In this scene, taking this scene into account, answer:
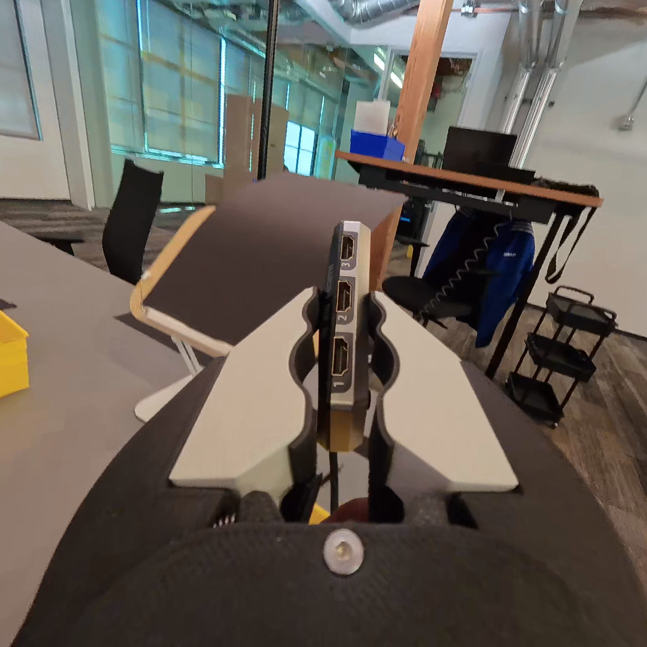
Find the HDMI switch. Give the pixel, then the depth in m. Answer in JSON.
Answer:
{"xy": [346, 315], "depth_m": 0.126}

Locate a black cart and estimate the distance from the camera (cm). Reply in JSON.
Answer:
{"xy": [561, 353], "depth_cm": 185.5}

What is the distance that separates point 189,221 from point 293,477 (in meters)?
0.618

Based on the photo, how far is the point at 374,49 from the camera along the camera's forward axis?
375.9 cm

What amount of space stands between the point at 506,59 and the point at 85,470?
478.2cm

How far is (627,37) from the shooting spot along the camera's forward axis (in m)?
2.993

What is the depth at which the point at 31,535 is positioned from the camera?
1.255ft

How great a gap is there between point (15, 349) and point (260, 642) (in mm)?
685

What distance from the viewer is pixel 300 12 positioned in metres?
3.626

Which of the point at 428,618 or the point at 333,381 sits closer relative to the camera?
the point at 428,618

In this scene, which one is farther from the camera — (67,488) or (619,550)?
(67,488)

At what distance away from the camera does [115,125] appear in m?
4.886

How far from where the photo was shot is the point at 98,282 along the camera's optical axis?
103.1 centimetres

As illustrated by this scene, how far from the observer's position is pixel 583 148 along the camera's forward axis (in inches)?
133.02

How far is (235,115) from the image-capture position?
12.350ft

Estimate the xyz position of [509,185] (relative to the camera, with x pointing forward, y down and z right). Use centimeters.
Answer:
(134.1, -57.9, 78.4)

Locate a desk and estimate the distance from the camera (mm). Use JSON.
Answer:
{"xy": [480, 183], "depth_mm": 1398}

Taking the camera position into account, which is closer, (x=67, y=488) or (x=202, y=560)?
(x=202, y=560)

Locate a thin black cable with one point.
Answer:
[333,481]

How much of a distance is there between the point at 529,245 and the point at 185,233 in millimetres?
1864

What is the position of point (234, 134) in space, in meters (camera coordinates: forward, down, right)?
(3.845, -2.150, -1.003)

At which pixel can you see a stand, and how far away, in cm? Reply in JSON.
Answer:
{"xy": [272, 247], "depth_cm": 54.0}
